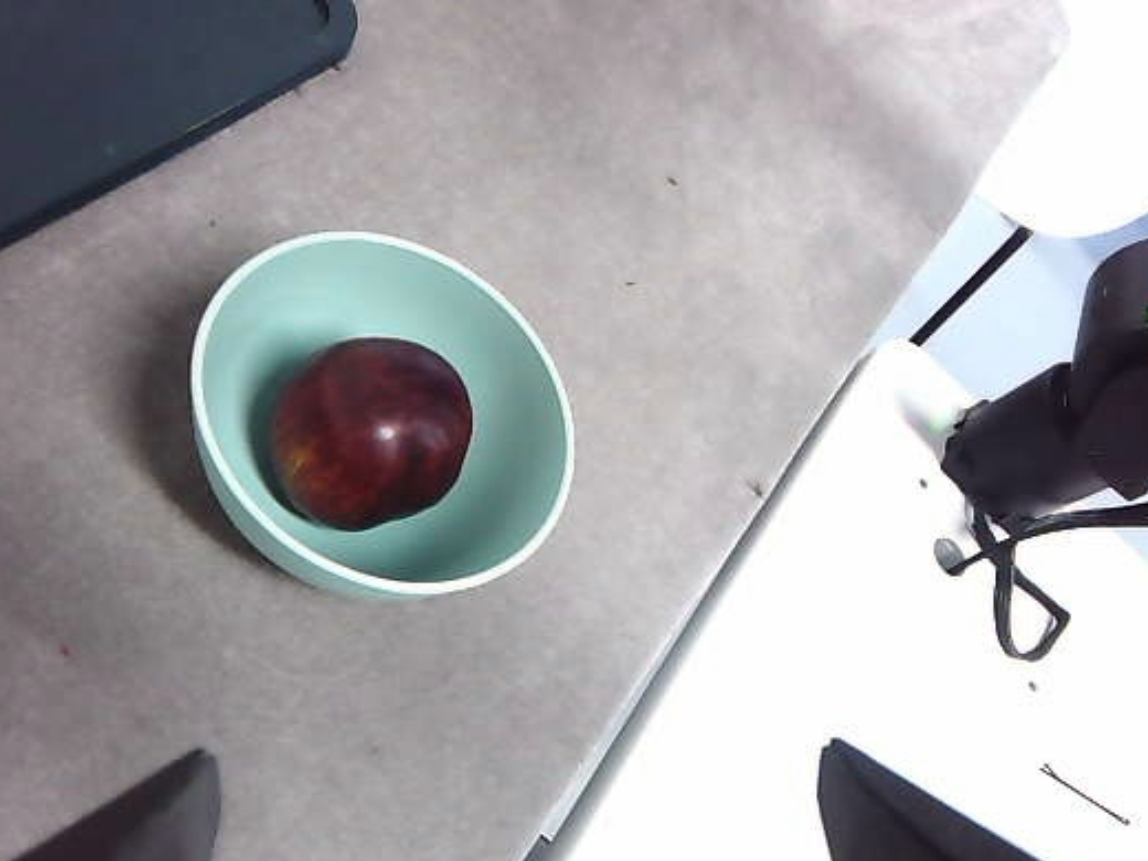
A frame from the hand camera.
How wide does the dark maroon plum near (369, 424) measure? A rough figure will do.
approximately 6 cm
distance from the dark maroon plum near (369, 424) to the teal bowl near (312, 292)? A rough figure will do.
approximately 7 cm
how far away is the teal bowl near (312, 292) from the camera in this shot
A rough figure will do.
approximately 33 cm
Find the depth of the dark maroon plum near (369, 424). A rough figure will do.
approximately 29 cm
